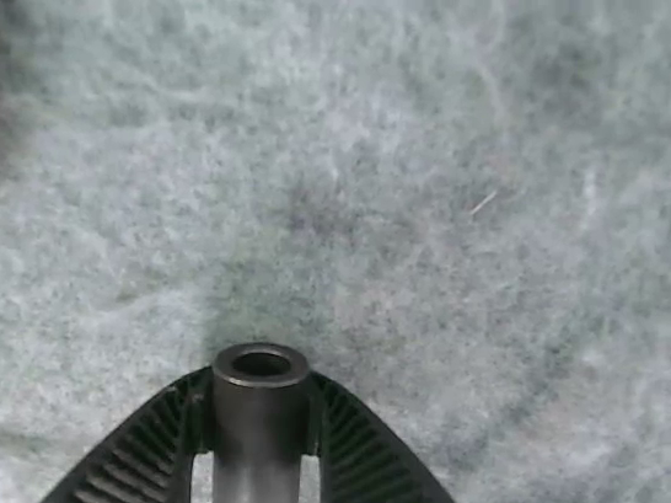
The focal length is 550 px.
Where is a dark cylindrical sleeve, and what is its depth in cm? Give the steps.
Pixel: (259, 449)
Endpoints: (214, 438), (307, 443)
Size in the image = √((307 − 214)² + (443 − 438)²) = 93 px
True size ≈ 1.9 cm
Depth = focal length × true size / size in the image = 550 × 1.9 / 93 = 11.2 cm
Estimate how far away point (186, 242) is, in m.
0.11
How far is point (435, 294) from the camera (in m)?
0.12
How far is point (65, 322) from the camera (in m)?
0.12
